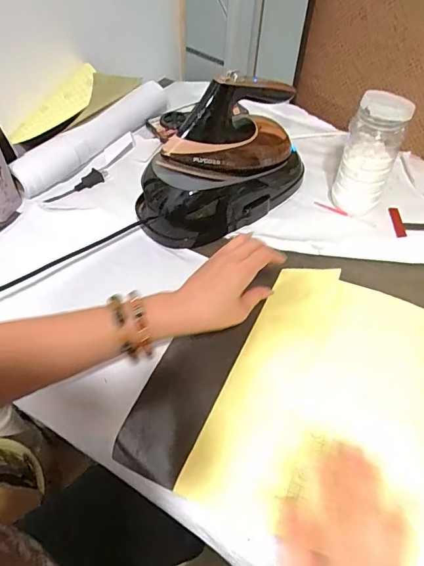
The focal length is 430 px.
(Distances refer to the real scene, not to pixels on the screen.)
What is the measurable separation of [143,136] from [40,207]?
11.34 inches

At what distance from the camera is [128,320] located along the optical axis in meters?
0.443

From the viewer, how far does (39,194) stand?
73.2cm

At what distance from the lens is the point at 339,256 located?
637 mm

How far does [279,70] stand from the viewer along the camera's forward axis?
2.904 feet

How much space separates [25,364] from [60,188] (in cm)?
43.0

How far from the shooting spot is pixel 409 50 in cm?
73.4

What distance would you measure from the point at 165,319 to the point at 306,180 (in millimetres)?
429

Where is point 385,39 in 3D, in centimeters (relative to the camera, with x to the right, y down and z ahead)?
(30.1, -42.2, 73.8)

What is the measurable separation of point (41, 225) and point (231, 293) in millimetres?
380

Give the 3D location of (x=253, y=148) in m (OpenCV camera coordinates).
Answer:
(0.063, -0.205, 0.647)

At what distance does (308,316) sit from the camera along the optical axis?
1.760 ft

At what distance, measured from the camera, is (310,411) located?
454 mm

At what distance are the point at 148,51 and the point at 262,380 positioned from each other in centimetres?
72.1

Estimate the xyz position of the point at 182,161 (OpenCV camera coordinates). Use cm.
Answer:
(-4.1, -16.6, 58.4)

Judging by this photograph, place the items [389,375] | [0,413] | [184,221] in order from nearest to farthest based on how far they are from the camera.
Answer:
[389,375] → [184,221] → [0,413]

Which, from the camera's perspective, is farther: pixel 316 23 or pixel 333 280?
pixel 316 23

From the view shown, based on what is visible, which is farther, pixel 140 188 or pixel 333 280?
pixel 140 188

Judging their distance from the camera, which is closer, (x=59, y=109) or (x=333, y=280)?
(x=333, y=280)

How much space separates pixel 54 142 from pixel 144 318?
18.30 inches

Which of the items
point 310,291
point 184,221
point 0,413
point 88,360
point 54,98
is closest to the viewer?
point 88,360

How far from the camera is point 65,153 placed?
2.501ft

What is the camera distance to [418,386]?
0.499 meters
